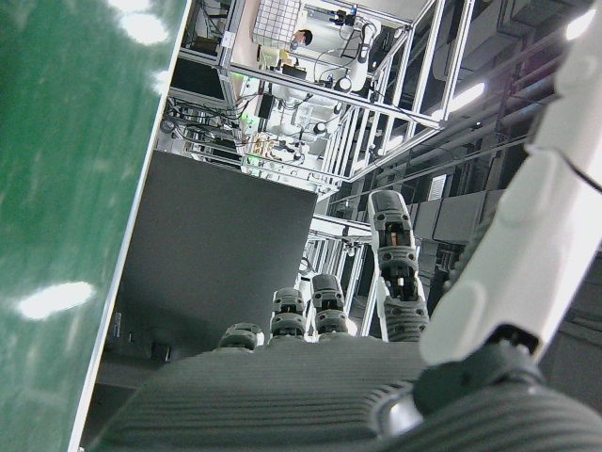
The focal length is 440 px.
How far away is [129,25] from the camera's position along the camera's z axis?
0.581 ft

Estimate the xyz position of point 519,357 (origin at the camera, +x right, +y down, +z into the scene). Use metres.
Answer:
(0.033, 0.019, 0.066)

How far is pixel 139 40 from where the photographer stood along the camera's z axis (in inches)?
7.61

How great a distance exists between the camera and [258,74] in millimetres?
2343

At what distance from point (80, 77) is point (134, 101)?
6.2 centimetres

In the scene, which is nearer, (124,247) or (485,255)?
(485,255)

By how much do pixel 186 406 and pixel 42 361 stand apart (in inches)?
5.33

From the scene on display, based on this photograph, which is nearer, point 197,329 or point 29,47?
point 29,47

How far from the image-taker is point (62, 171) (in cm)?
15.2

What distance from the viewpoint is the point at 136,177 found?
0.244m

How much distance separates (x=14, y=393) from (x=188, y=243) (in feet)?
1.379

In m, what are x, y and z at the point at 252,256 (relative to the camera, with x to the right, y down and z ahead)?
(-0.065, 0.036, 0.569)

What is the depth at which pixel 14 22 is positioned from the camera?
107 millimetres

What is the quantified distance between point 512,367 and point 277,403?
0.038 meters

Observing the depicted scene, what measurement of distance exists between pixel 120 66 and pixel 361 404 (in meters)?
0.167

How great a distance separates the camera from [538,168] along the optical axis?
0.073m

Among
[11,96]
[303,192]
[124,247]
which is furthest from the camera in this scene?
[303,192]

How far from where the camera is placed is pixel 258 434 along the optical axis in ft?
0.229

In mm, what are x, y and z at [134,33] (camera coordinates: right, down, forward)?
(-71, -83, 185)

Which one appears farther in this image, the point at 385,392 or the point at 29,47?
the point at 29,47

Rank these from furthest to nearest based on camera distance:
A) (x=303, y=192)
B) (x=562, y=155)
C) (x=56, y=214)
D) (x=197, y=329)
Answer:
(x=197, y=329) > (x=303, y=192) > (x=56, y=214) > (x=562, y=155)

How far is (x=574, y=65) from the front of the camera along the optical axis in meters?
0.078

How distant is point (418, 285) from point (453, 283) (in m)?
0.113
